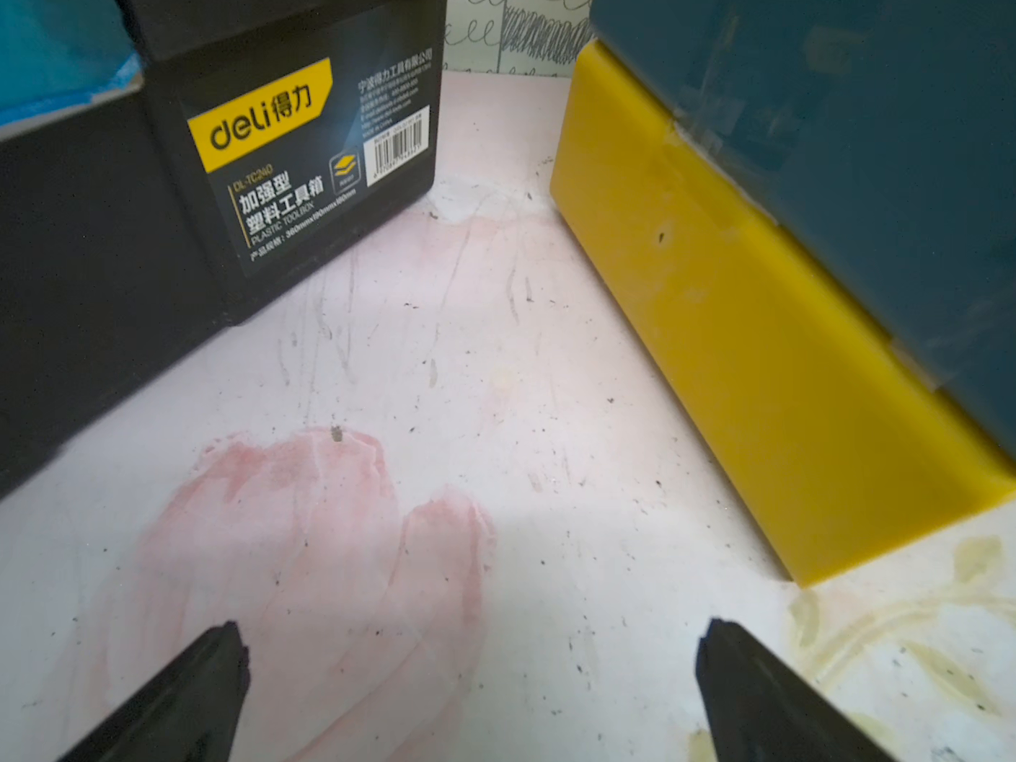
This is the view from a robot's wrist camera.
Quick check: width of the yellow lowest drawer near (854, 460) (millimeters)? 68 millimetres.
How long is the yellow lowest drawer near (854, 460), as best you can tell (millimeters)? 196 millimetres.
